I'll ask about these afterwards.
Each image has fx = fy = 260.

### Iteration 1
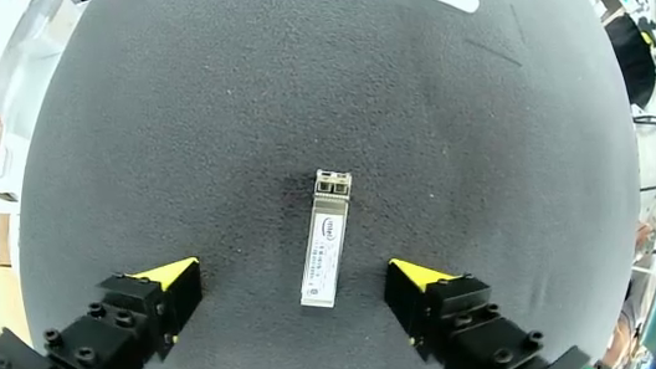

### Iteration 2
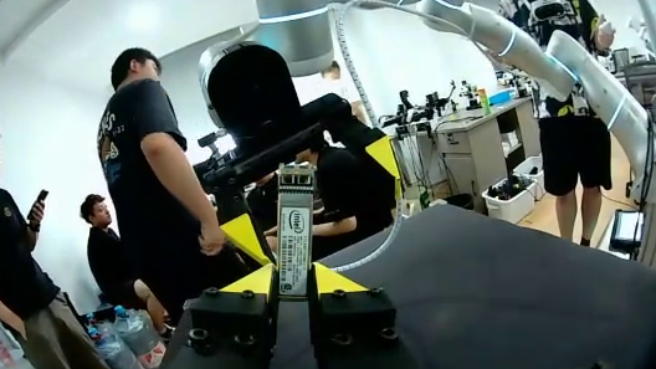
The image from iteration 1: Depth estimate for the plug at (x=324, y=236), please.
10.0 centimetres

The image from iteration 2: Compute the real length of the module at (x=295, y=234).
5.7 centimetres

